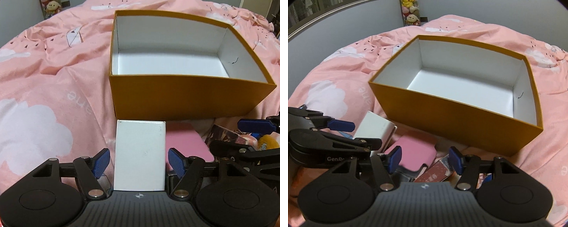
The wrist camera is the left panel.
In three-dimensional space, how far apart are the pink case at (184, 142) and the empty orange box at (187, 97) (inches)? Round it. Roughly 3 in.
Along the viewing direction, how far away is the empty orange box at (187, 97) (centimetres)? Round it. The empty orange box at (187, 97) sits about 20 cm away.
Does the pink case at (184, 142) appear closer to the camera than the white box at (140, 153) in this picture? No.
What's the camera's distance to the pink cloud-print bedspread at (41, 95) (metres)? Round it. It's about 0.17 m away.
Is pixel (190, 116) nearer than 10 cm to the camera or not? No.
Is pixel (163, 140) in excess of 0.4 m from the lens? No.
